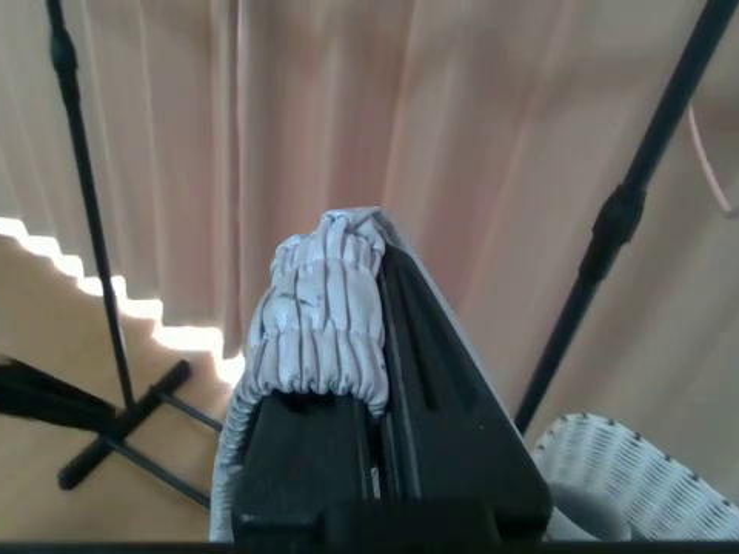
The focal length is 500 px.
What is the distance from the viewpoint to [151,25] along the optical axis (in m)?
0.853

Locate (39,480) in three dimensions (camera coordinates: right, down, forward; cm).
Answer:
(-68.3, 42.4, 96.4)

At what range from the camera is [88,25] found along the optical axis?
855 millimetres

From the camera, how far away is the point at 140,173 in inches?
40.24

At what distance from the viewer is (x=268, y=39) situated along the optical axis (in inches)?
31.25

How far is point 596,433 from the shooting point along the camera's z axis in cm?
75.9

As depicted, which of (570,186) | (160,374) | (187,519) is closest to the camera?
(570,186)

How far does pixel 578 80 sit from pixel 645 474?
54.5 cm

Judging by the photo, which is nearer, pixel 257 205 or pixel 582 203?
pixel 582 203

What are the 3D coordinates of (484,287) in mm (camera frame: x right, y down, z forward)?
(197, 18, 884)

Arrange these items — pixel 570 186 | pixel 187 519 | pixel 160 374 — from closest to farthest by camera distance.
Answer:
pixel 570 186 < pixel 187 519 < pixel 160 374

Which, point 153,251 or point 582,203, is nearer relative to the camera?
point 582,203

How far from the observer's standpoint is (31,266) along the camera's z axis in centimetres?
148.5

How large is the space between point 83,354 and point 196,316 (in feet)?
1.033

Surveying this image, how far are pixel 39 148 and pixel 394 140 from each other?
3.078 ft

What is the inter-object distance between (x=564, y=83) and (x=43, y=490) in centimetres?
118.2

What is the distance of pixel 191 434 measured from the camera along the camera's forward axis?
111.1 cm

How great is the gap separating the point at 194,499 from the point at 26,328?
73.2 centimetres

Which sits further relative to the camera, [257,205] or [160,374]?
[160,374]

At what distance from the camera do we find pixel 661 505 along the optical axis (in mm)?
719

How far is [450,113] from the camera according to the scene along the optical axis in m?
0.727

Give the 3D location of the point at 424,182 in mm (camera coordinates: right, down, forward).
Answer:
(85, -148, 793)

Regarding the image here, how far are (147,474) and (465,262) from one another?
0.792 m
